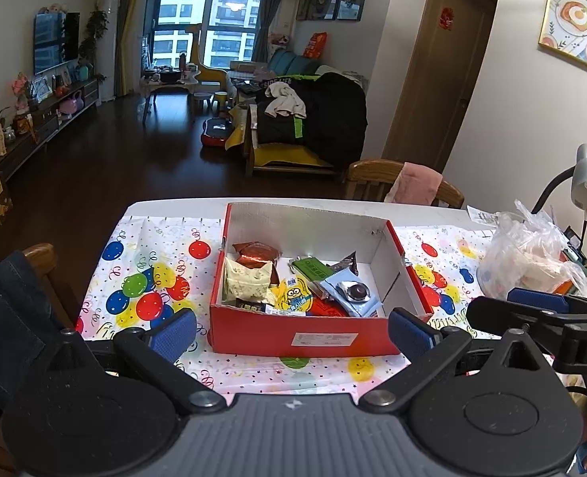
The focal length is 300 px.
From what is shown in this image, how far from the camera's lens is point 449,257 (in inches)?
25.29

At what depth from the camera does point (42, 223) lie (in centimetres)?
145.4

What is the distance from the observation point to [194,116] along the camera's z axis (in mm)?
3258

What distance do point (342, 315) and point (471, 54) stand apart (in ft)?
9.030

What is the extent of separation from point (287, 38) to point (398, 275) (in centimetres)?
458.7

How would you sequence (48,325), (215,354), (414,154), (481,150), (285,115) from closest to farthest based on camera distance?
1. (215,354)
2. (48,325)
3. (481,150)
4. (285,115)
5. (414,154)

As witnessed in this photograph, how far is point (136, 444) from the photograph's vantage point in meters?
0.041

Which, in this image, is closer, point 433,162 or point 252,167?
point 252,167

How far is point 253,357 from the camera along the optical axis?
0.384 m

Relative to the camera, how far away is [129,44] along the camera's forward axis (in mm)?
3330

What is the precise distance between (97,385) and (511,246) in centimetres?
67.4

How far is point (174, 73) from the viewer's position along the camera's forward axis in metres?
2.768

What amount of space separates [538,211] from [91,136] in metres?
3.605

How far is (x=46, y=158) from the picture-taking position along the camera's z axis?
2.060m

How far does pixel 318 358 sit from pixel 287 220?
232 mm

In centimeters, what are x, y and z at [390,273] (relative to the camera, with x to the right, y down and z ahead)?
(16.3, 5.8, 48.1)

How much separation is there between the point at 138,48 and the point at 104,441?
5.119m

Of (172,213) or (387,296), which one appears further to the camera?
(172,213)

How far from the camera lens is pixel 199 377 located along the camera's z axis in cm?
34.0

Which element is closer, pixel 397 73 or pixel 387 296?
pixel 387 296

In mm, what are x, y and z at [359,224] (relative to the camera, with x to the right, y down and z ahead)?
(116, -25, 519)

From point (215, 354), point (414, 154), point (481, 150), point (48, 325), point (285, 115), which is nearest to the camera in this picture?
point (215, 354)

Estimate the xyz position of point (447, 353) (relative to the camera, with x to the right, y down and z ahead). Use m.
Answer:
(0.046, 0.035, 0.077)
